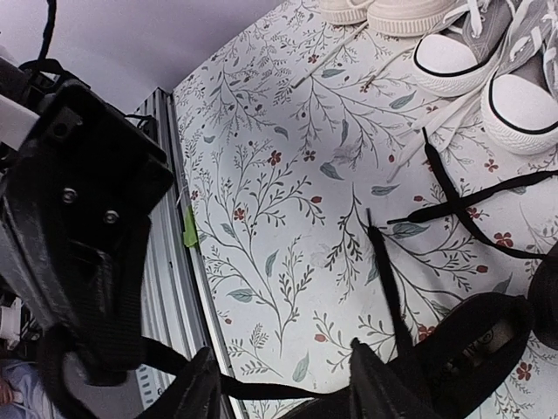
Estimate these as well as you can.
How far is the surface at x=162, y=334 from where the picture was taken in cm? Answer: Approx. 33.3 centimetres
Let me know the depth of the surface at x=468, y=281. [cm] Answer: Approx. 19.5 centimetres
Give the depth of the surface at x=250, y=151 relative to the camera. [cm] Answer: Approx. 37.0 centimetres
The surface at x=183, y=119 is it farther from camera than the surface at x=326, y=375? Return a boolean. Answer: True
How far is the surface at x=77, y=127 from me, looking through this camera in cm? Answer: Approx. 10.2 centimetres
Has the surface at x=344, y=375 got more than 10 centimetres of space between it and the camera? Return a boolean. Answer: True
